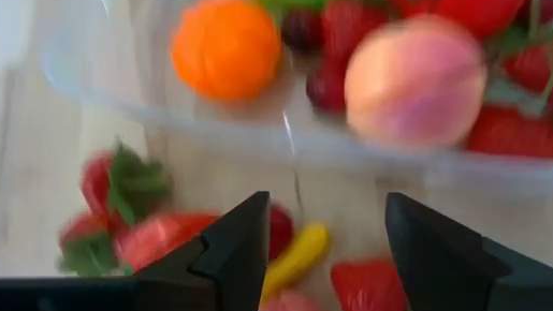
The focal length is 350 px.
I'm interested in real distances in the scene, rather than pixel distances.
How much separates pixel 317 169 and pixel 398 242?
73mm

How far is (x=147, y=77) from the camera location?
0.206m

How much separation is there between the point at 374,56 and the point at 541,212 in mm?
94

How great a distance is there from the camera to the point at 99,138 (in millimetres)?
202

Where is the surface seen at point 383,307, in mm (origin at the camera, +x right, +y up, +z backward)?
(37, -52, -117)

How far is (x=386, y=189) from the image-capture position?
0.502 ft

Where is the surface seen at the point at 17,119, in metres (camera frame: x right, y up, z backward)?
(-0.159, 0.022, -0.222)

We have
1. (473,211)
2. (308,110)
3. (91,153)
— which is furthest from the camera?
(91,153)

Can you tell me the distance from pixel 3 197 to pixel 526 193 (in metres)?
0.268

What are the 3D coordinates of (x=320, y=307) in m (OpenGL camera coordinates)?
(0.019, -0.063, -0.145)

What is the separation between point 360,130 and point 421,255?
0.192ft

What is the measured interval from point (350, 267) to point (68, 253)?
4.93 inches

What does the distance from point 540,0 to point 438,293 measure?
12.5cm

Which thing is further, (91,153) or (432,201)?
(91,153)

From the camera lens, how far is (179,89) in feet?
0.649

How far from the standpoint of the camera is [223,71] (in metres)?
0.151

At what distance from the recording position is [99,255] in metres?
0.164

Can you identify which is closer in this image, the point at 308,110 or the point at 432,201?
the point at 432,201

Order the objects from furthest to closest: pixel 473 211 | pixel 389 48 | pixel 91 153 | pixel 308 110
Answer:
pixel 91 153
pixel 308 110
pixel 473 211
pixel 389 48

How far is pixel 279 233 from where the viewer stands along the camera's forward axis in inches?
5.67

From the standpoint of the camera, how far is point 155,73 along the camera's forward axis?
0.206 m

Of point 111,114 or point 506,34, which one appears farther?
point 111,114

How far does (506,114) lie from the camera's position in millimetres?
129
